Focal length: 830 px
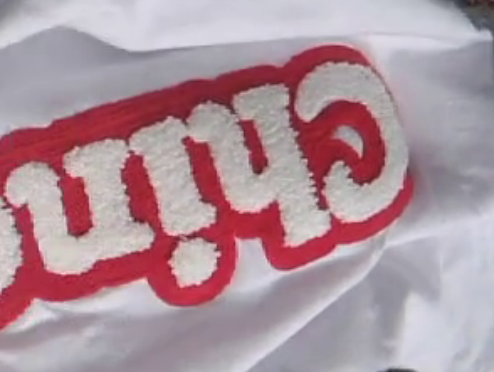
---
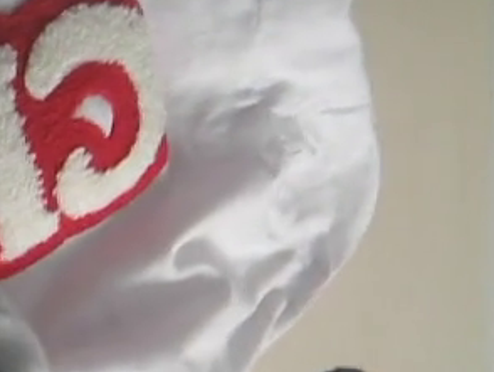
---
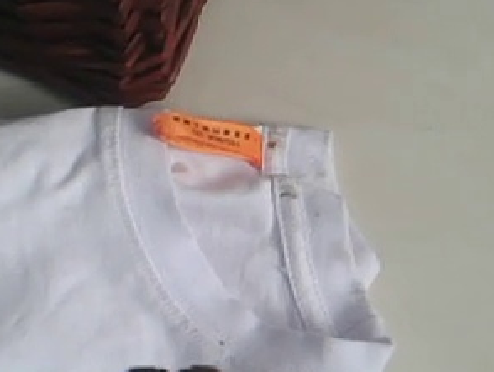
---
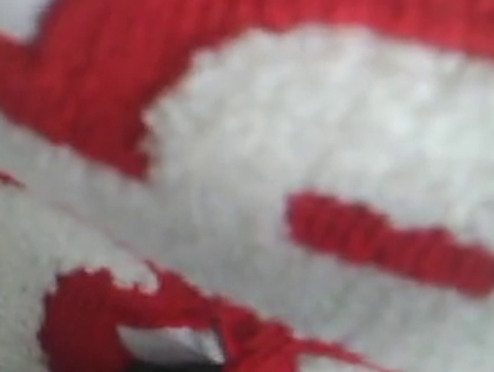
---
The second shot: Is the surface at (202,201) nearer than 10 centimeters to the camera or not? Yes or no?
no
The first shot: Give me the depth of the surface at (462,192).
About 39.4 centimeters.
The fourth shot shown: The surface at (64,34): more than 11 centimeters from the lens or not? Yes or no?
no
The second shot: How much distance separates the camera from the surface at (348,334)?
I'd say 48.2 centimeters.
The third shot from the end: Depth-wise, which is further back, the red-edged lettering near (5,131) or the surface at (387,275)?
It's the surface at (387,275).
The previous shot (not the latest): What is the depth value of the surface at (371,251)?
The camera is 31.9 centimeters from the surface at (371,251).
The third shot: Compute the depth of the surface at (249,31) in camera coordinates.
The depth is 36.3 centimeters.
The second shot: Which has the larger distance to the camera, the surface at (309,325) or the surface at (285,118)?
The more distant is the surface at (309,325).
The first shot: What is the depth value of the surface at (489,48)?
About 37.6 centimeters.
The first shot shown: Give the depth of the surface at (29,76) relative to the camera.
It's roughly 28.7 centimeters from the lens.
